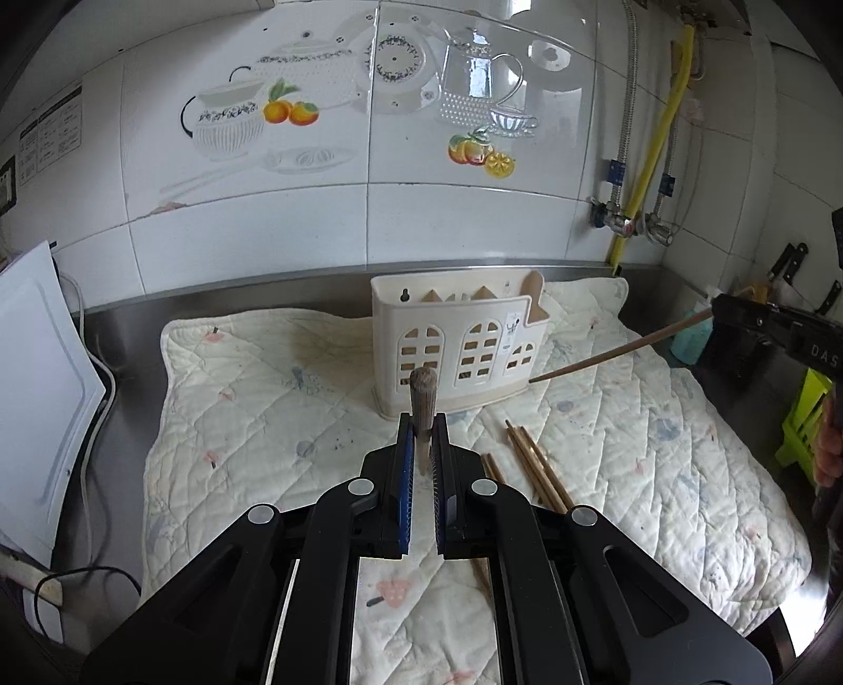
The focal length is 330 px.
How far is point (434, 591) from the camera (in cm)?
19.8
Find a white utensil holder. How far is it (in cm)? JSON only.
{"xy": [472, 324], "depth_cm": 30.1}
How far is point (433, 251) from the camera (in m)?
0.44
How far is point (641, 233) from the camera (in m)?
0.50
